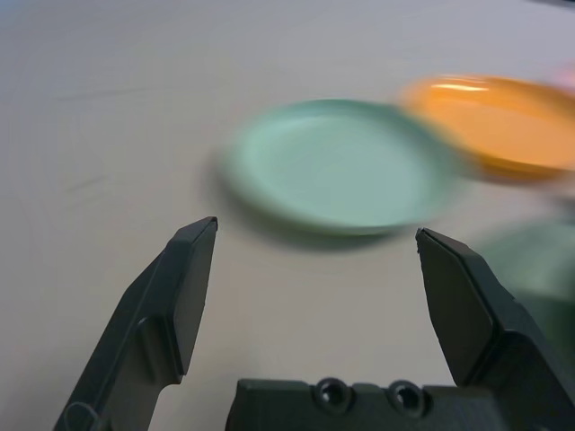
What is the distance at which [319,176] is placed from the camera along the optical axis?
315 millimetres

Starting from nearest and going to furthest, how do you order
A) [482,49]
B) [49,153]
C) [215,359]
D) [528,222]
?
[215,359] → [528,222] → [49,153] → [482,49]

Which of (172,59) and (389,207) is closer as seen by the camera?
(389,207)

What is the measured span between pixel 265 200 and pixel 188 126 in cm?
17.7

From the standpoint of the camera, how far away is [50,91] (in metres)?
0.476

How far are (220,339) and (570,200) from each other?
286mm

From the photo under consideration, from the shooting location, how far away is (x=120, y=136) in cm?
38.9

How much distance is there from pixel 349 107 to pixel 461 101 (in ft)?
0.421

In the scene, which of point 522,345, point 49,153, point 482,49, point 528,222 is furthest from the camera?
point 482,49

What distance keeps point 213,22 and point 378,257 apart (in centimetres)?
58.3

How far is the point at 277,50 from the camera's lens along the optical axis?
0.531 meters

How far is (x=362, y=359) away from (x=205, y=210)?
16.8 cm

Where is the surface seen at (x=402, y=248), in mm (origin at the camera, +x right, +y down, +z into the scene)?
(83, 23, 256)

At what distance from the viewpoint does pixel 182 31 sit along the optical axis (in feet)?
2.031

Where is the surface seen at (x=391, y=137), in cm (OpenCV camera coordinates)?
(10.2, -7.7, 34.8)

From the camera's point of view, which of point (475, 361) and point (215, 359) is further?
point (215, 359)

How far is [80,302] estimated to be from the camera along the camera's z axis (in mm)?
231

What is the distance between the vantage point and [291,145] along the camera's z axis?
0.349 m

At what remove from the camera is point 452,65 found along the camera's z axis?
1.513 feet

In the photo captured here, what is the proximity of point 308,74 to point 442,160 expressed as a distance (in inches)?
9.17

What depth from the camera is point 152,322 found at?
7.9cm

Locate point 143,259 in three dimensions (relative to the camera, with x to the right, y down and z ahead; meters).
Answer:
(-0.103, 0.031, 0.256)

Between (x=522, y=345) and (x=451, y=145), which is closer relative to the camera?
(x=522, y=345)
